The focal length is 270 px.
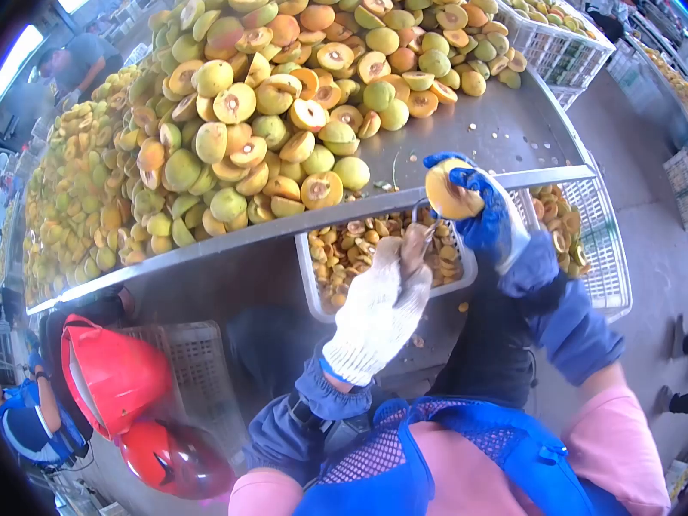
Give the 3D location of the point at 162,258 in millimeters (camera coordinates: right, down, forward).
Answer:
(-336, 3, 407)

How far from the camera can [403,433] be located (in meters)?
0.21

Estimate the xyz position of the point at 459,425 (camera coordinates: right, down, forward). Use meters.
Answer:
(0.117, 0.177, 0.218)

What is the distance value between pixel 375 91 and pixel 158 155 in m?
0.38

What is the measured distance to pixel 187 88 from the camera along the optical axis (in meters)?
0.30

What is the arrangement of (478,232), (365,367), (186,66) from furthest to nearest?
(186,66)
(478,232)
(365,367)

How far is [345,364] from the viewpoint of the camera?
232 millimetres

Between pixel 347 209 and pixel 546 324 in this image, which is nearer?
pixel 546 324

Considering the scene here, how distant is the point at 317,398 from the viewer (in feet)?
0.76

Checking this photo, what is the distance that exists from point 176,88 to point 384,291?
43.9cm

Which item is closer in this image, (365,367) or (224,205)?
(365,367)

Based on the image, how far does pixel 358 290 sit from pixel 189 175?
316 millimetres

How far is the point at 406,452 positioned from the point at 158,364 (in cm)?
66.0

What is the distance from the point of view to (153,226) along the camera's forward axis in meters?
0.39

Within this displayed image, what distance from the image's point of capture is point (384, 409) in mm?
355

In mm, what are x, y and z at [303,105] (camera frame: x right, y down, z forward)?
(-68, -239, 366)

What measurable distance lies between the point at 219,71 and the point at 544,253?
0.47 metres

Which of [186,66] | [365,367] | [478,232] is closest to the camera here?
[365,367]

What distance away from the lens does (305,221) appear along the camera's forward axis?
37.9cm

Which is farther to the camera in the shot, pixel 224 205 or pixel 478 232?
pixel 224 205

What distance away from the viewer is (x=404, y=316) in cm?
22.8

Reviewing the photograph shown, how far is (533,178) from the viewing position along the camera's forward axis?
0.35 meters

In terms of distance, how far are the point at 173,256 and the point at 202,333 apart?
1.446 feet
